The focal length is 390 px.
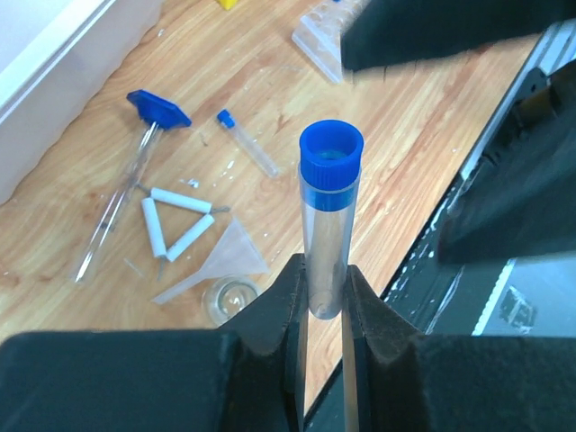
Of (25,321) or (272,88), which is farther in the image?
(272,88)

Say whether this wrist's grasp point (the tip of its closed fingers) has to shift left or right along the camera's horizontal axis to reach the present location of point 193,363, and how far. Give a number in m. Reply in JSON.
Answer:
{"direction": "left", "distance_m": 0.023}

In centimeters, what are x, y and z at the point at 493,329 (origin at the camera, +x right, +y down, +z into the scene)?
(25.0, 13.9, 44.6)

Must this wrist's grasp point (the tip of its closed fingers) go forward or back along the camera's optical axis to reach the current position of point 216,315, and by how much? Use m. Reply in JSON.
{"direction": "forward", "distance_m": 0.207}

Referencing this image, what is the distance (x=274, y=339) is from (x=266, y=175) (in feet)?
1.115

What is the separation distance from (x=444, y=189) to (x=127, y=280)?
14.40 inches

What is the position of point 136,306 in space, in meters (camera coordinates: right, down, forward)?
(-0.131, 0.079, 0.351)

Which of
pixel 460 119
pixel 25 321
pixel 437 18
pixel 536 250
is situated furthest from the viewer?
pixel 460 119

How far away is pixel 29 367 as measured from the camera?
0.111ft

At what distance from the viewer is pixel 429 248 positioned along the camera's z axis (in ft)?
1.466

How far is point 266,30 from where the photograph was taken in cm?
44.3

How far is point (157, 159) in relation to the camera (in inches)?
14.94

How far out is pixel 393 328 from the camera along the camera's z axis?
0.081 meters

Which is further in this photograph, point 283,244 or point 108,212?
point 283,244

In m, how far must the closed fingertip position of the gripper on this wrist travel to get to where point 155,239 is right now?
0.243

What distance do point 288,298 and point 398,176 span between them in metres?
0.381

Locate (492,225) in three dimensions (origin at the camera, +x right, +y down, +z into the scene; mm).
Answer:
(31, 1, 56)

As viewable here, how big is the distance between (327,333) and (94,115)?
0.303 meters

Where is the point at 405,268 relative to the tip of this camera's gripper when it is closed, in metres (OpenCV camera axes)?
(0.120, 0.040, 0.285)

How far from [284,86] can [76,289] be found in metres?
0.284

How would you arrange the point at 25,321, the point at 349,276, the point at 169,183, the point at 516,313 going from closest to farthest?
the point at 349,276 < the point at 25,321 < the point at 169,183 < the point at 516,313

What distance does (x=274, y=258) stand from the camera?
0.393 m

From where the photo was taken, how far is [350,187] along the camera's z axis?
0.255 feet

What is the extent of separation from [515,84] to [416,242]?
0.310 m

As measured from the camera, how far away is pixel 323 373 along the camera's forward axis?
0.383m

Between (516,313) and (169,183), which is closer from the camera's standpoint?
(169,183)

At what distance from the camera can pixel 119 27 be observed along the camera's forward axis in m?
0.339
